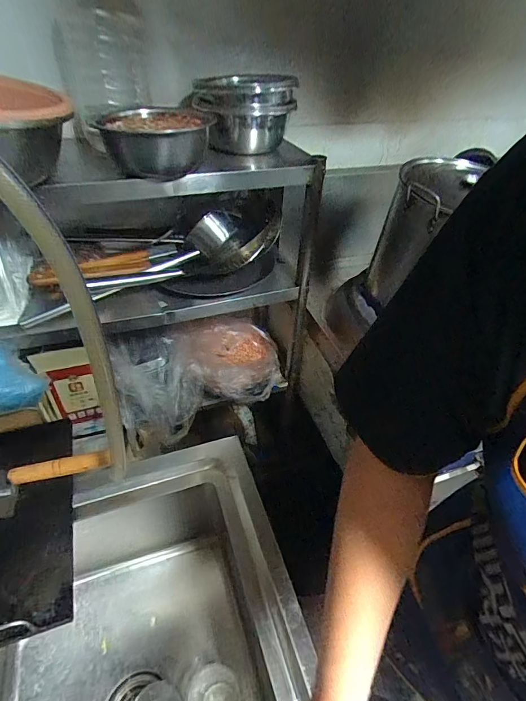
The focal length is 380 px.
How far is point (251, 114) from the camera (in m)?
0.785
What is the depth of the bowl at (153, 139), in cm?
72.8
